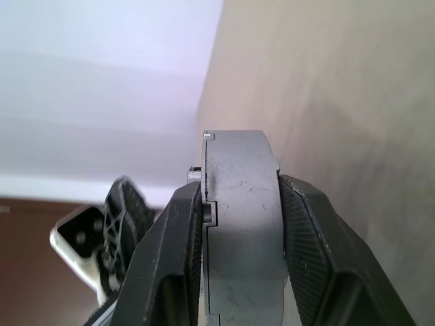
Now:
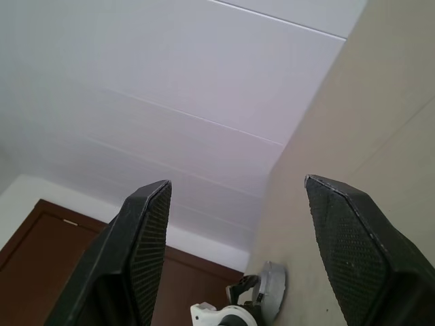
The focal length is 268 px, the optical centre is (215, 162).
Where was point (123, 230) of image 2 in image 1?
on the gripper
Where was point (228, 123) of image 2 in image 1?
[139, 64]
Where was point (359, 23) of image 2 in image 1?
out of view
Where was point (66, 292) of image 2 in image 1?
on the gripper
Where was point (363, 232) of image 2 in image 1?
on the gripper
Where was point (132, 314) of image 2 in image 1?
on the gripper
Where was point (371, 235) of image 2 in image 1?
on the gripper
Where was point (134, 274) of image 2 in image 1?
on the gripper
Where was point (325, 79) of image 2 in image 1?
out of view
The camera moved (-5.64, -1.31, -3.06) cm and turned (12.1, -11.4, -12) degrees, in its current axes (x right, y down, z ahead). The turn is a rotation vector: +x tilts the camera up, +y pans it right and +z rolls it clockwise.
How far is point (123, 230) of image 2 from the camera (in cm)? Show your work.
Same point in image 1: it moves with the camera, so can't triangulate
Depth by eye ~ 6.6 cm
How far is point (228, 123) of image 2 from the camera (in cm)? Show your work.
Same point in image 1: (139, 64)
Lens distortion: small
Without the rotation = (139, 64) rotated by (-12.1, 11.4, 12) degrees = (211, 119)
Disparity in x = 211 - 228 = -17 px
Pixels from centre = 211 - 215 = -4 px
Depth = (focal length * move right - pixels from centre * move ahead) / disparity = (268 * (-5.64) - (-4) * (-3.06)) / (-17) = (-1511.52 - 12.24) / (-17) = -1523.76 / (-17) = 89.6 cm
